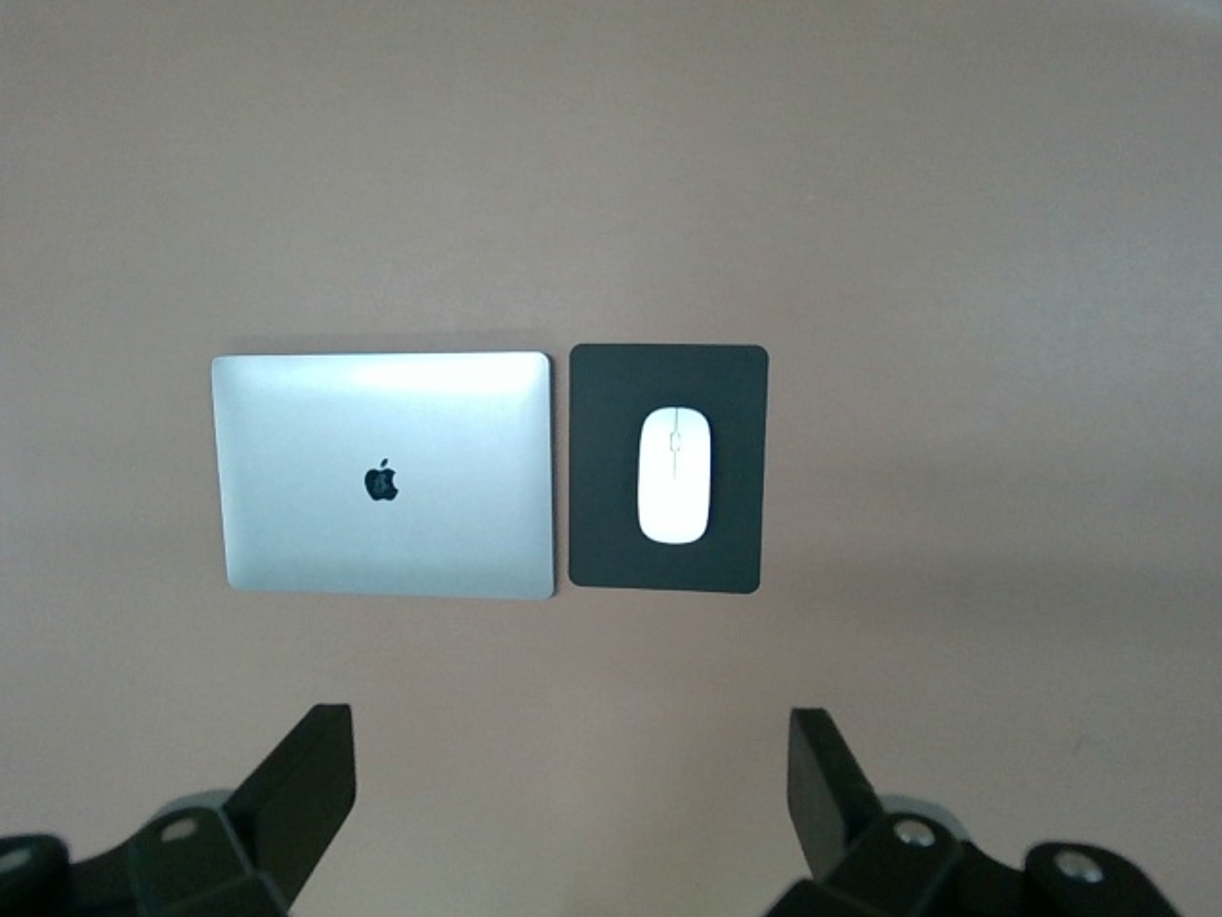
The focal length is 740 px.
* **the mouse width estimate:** 6 centimetres.
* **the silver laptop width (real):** 21 centimetres.
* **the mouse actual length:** 11 centimetres.
